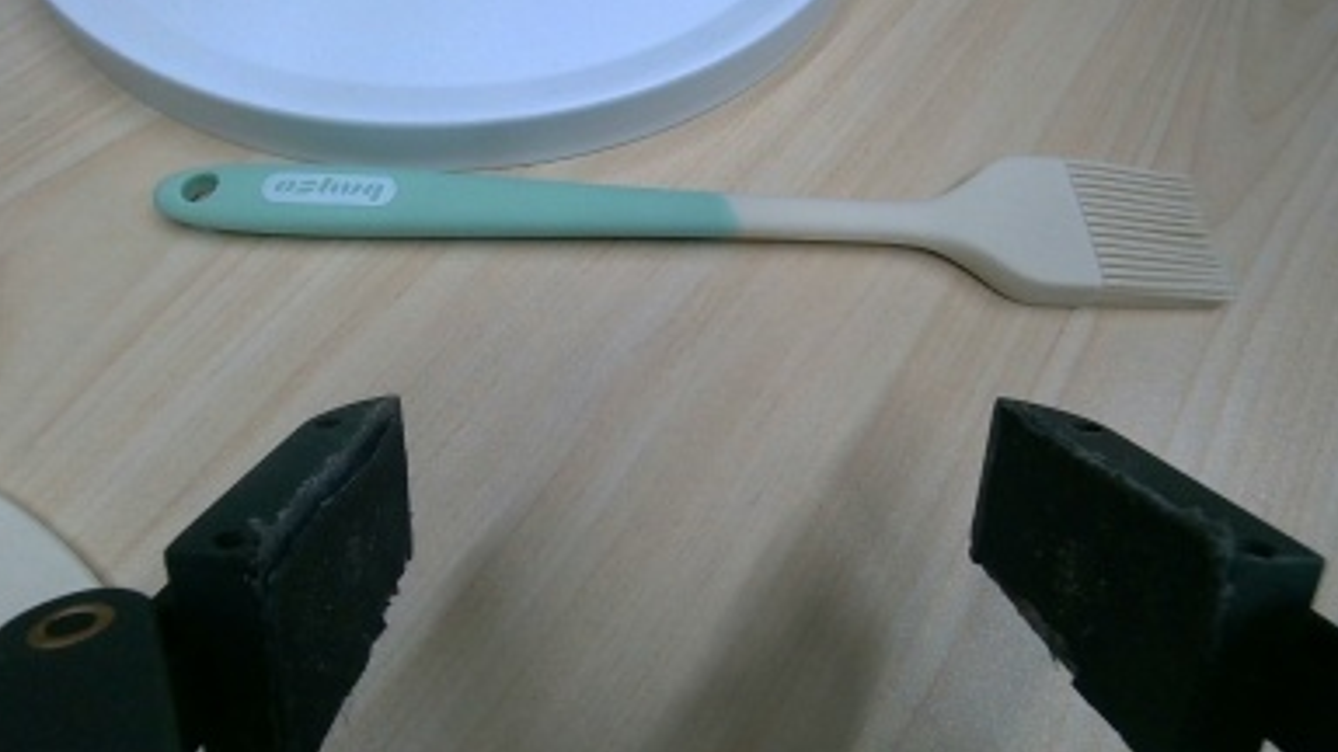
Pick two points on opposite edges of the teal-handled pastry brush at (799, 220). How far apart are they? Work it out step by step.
Actual span ≈ 20.2 cm
Opposite edges: (154, 195), (1206, 237)
Apparent span = √((1206 − 154)² + (237 − 195)²) = 1053 px
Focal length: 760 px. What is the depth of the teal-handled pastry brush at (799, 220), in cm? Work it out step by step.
Depth = focal length × actual span ÷ apparent span = 760 × 20.2 ÷ 1053 = 14.6 cm
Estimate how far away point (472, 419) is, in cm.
13.0
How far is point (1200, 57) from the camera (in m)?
0.18
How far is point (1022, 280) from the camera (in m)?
0.14
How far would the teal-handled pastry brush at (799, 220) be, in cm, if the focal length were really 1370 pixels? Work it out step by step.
Depth = focal length × actual span ÷ apparent span = 1370 × 20.2 ÷ 1053 = 26.3 cm
